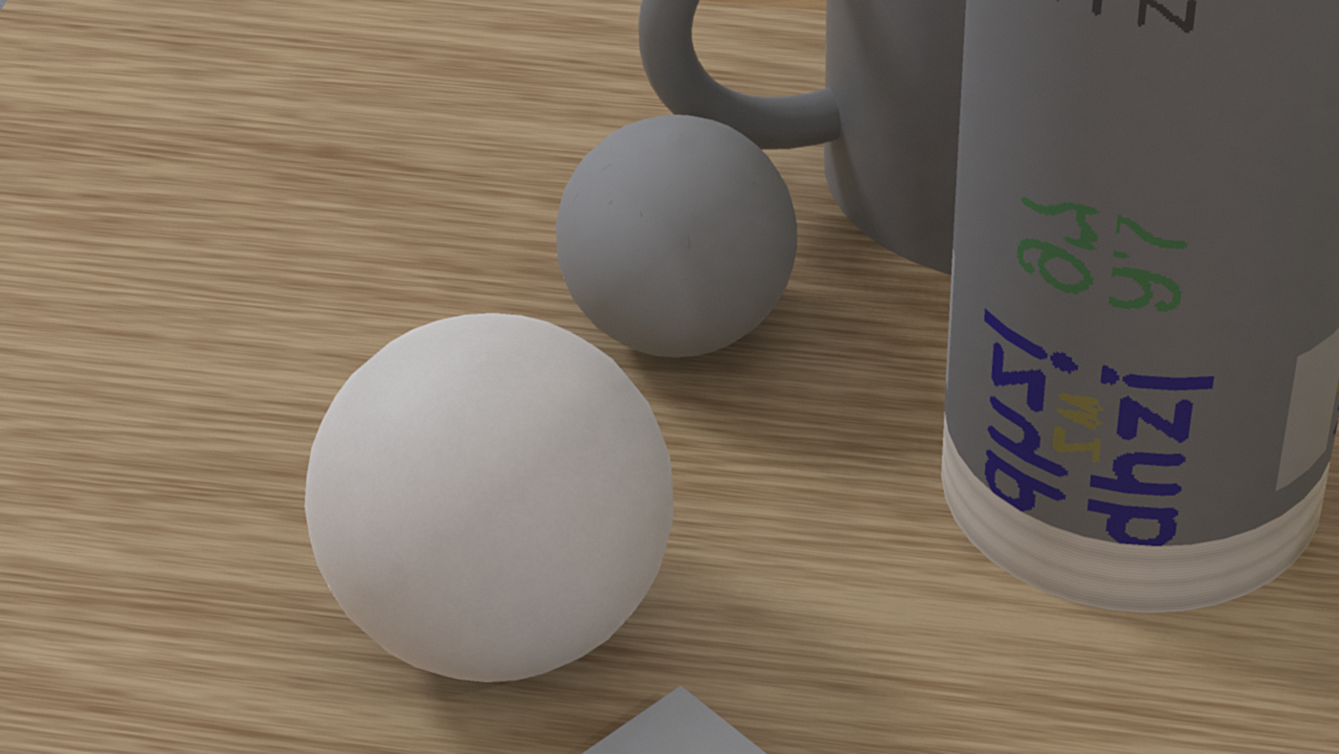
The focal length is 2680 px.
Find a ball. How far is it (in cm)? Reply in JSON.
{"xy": [489, 498], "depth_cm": 38.6}
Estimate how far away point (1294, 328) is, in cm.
39.8
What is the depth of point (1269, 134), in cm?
37.1
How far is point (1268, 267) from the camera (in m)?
0.387
